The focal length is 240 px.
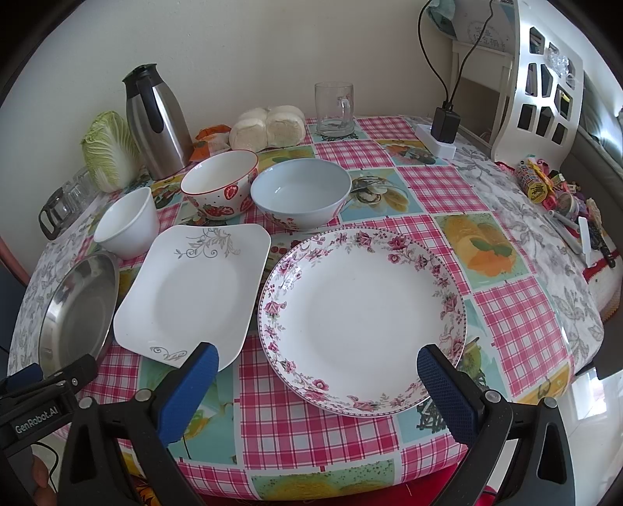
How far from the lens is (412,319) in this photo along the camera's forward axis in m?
0.207

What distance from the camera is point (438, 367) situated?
8.2 cm

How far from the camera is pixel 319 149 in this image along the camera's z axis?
16.10 inches

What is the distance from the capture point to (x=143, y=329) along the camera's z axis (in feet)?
0.674

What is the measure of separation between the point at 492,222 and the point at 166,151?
623mm

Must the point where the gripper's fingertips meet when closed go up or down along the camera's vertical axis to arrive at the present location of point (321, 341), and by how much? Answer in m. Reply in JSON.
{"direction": "down", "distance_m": 0.022}

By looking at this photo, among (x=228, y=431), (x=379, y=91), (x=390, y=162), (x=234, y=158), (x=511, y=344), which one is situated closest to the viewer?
(x=228, y=431)

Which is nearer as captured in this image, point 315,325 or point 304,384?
point 304,384

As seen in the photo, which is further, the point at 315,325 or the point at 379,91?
the point at 379,91

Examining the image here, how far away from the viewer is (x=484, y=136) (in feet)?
1.696

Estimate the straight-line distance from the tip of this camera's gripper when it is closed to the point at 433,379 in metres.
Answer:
0.066

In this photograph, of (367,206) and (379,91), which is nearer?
(367,206)

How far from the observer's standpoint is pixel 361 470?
0.448 ft

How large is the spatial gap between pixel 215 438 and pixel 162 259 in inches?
8.53

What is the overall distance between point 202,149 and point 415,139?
463 mm

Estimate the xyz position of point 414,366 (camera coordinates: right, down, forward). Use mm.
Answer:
(84, 78, 180)

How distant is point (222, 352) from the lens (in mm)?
183

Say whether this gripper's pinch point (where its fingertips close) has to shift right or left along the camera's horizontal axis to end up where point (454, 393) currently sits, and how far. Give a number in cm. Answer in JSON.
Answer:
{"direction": "right", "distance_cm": 4.8}

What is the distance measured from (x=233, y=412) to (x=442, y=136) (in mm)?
537

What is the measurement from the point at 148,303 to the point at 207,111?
54.7 cm

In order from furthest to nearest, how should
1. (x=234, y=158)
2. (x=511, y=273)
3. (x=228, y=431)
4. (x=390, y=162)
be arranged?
(x=390, y=162), (x=234, y=158), (x=511, y=273), (x=228, y=431)

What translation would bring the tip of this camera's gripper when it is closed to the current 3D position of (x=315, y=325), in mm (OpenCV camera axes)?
(-1, 9, 83)

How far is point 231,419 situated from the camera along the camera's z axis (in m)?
0.167

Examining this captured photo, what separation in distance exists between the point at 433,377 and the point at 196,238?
11.23 inches

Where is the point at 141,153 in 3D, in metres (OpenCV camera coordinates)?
(-0.387, -0.269, 0.377)

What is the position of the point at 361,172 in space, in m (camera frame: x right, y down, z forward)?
(0.073, -0.164, 0.356)

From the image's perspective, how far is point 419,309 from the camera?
212mm
